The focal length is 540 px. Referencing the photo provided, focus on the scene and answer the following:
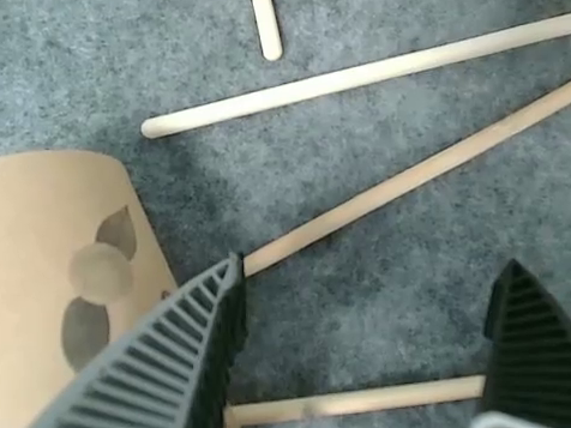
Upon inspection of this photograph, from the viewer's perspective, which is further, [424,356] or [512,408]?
[424,356]

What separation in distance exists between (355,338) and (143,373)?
0.280 feet

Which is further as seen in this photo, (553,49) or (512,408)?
(553,49)

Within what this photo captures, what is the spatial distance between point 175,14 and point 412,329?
119 mm

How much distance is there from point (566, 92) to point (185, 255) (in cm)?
12.3

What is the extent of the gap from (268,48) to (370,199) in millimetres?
55

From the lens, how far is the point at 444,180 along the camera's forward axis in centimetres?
16.1

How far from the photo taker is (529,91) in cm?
16.1

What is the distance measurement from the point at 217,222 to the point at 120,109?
0.045m

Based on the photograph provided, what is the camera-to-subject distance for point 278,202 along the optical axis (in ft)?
0.541

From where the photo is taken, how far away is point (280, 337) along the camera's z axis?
0.542 feet

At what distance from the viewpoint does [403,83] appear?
16.3cm

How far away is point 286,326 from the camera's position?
16.5cm

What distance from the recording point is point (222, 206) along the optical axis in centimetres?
16.6

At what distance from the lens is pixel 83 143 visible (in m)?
0.167

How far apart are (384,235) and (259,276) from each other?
40 mm

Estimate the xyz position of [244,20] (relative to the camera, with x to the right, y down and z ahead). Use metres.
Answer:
(-0.013, -0.059, 0.166)

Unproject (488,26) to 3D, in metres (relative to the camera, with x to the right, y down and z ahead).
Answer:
(0.063, -0.058, 0.164)

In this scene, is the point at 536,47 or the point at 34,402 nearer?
the point at 34,402

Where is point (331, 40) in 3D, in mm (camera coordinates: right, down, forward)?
(14, -54, 165)

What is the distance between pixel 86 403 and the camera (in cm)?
8.7
